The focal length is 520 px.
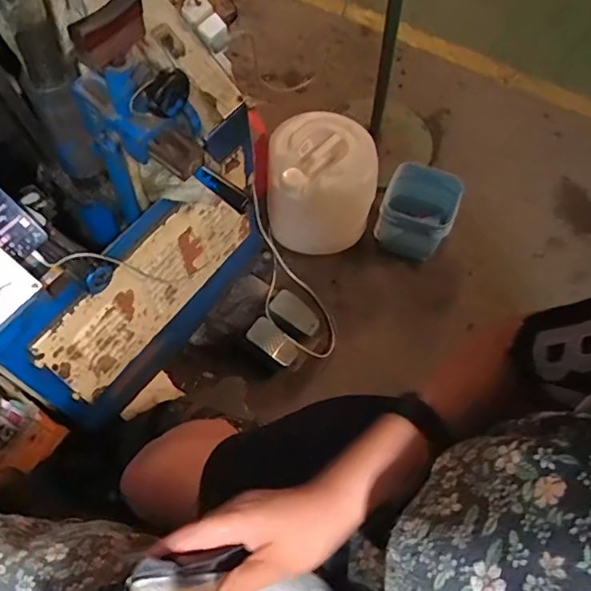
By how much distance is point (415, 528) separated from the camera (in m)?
0.327

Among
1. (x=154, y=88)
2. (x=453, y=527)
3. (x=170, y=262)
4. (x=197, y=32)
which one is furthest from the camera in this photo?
(x=170, y=262)

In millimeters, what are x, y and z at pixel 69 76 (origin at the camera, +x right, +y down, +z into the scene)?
(-317, -307, 726)

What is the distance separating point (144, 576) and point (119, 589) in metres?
0.029

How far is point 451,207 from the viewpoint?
161.3 centimetres

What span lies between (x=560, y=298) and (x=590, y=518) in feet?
6.049

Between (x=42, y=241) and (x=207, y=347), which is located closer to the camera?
(x=42, y=241)

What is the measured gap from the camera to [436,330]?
59.65 inches

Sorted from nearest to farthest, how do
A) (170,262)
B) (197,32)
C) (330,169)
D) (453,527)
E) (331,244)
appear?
1. (453,527)
2. (197,32)
3. (170,262)
4. (330,169)
5. (331,244)

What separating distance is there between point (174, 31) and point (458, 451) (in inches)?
35.49

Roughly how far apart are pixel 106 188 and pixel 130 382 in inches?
23.38

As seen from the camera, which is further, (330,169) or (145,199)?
(330,169)

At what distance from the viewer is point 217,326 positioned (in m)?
1.464

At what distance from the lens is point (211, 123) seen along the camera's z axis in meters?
0.958

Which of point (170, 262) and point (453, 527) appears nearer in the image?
point (453, 527)

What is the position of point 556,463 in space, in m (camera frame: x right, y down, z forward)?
(0.133, 0.085, 0.264)

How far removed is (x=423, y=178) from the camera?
5.244 feet

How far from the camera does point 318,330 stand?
1450 mm

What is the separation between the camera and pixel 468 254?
1711 mm

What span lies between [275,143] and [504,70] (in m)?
1.253

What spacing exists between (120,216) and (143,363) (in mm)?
502

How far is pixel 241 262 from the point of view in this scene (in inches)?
59.18

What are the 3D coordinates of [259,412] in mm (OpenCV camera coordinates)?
(-87, 286, 1271)
